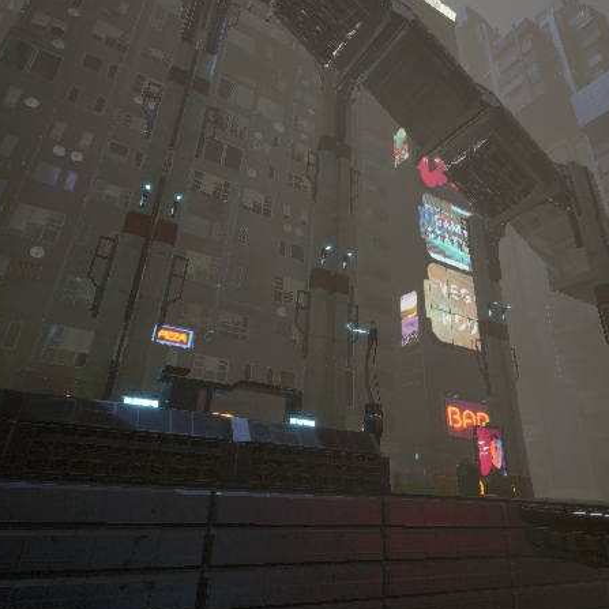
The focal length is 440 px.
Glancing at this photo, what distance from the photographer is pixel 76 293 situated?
23.9 meters

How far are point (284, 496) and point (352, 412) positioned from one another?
1407 centimetres

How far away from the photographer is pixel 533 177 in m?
26.0

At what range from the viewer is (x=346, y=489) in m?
16.5

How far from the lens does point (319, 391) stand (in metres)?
20.6

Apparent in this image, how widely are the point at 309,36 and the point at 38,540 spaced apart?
82.7 feet

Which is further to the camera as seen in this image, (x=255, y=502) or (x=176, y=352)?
(x=176, y=352)

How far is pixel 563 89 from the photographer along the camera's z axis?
206ft

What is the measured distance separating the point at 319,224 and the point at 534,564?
57.7ft

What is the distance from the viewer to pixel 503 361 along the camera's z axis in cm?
2786

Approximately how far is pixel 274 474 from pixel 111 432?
5.19m

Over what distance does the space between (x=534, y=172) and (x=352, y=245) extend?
12725mm

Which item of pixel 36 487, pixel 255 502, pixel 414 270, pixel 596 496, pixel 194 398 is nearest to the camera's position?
pixel 36 487

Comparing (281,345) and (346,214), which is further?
(281,345)

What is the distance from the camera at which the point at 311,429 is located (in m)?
16.2

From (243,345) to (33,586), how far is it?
55.3 feet

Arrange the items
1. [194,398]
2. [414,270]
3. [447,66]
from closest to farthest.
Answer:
1. [194,398]
2. [447,66]
3. [414,270]

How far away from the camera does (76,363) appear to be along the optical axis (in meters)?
22.4

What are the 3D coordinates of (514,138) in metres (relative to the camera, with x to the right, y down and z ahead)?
(12.82, -10.21, 25.34)

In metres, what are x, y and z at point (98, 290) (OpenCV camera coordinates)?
(-8.02, -0.63, 17.27)

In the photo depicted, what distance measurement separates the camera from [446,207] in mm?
39205

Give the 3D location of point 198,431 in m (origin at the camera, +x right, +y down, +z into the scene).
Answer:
(-3.22, 3.76, 13.88)

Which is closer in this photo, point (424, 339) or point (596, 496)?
point (424, 339)
